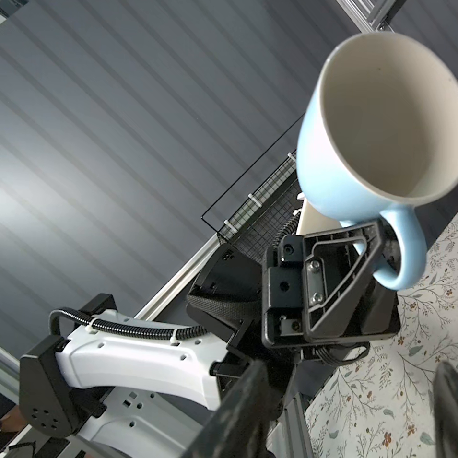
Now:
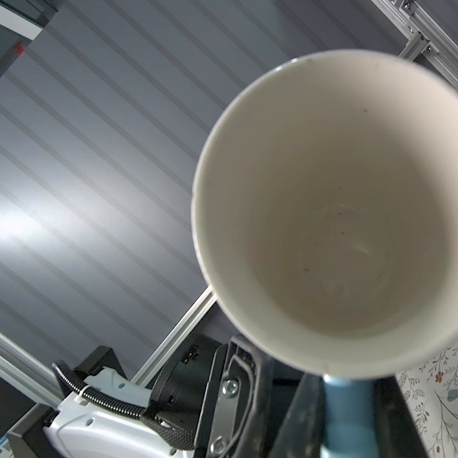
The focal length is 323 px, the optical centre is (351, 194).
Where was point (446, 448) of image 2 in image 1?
[408, 391]
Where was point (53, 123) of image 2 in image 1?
[34, 92]
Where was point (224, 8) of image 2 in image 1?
[219, 7]
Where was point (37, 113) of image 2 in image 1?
[17, 81]
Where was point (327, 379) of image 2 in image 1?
moved
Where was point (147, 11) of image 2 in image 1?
out of view
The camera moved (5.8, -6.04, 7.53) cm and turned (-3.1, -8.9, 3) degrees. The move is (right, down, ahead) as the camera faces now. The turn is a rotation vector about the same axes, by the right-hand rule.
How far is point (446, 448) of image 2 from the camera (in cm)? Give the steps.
In image 1: (408, 391)
Lens distortion: small, but non-square pixels can throw off triangulation
Estimated depth ≈ 43.4 cm
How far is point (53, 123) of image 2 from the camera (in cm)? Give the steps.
In image 1: (34, 92)
Lens distortion: small, but non-square pixels can throw off triangulation
Estimated depth ≈ 62.8 cm
